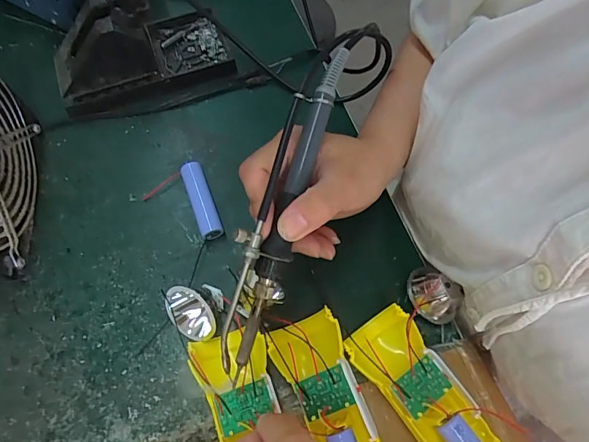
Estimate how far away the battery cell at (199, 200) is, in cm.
33.1
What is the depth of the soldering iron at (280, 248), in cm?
24.4
